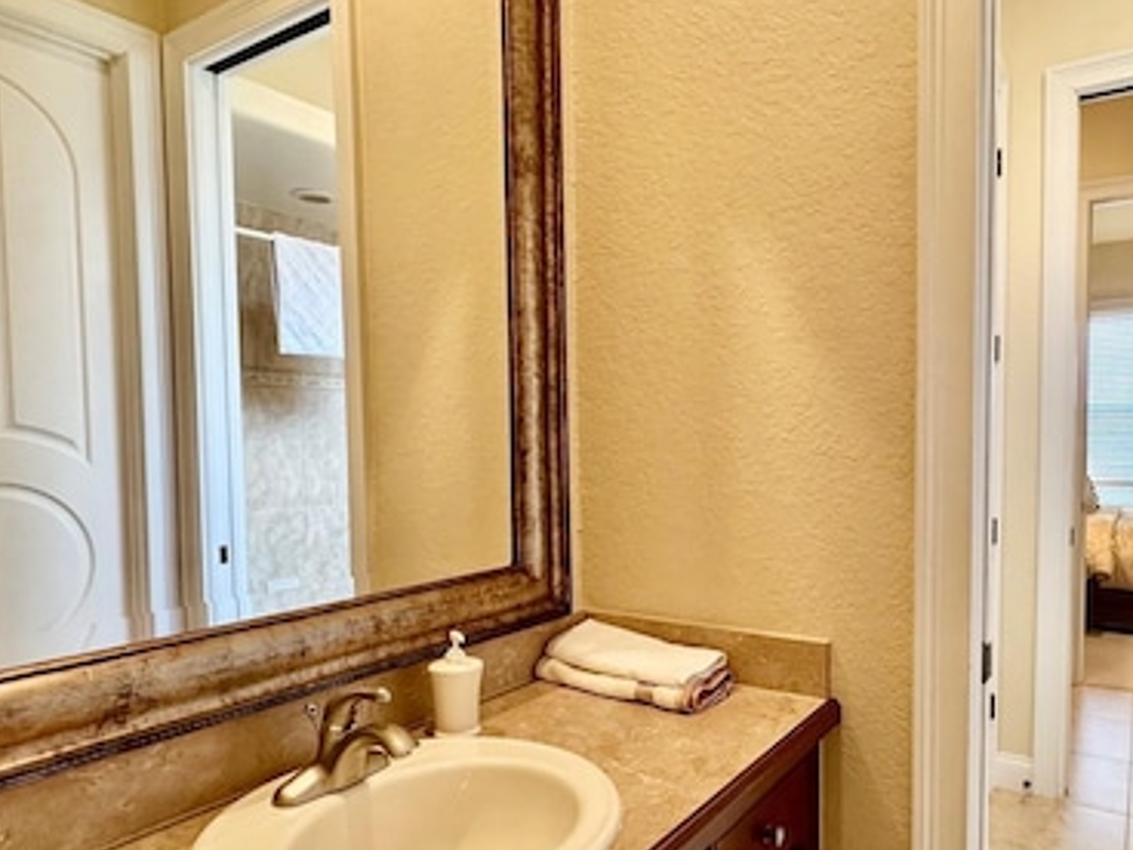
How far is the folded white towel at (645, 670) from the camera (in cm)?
138.4
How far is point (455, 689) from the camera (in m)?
1.19
